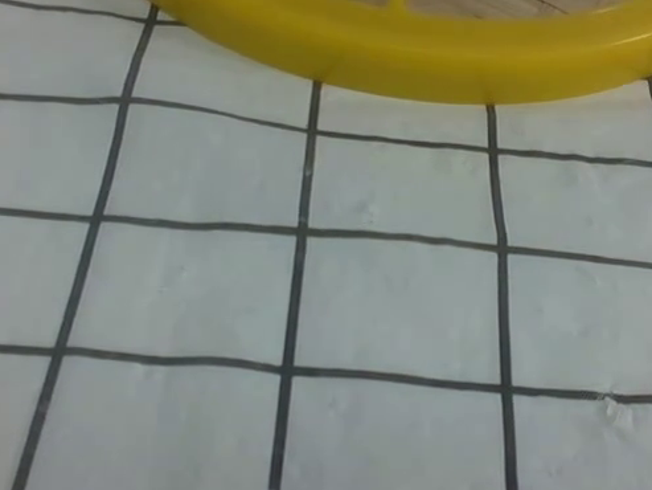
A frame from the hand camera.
Depth of the bench seen at (x=390, y=301) from the viewer? [m]
approx. 0.271 m
Depth of the point at (x=340, y=333) from the viewer? [m]
approx. 0.264 m
Depth of the point at (x=183, y=280) from the viewer? [m]
approx. 0.271 m
Depth of the point at (x=277, y=411) from the viewer? [m]
approx. 0.248 m
Depth of the point at (x=557, y=41) from the viewer? [m]
approx. 0.323 m
Depth of the point at (x=581, y=379) from the viewer? [m]
approx. 0.260 m
quick q: the point at (x=175, y=253) under 0.13 m from the cam?
no
So how far away from us is the point at (x=97, y=44) in this picture? [m]
approx. 0.327 m
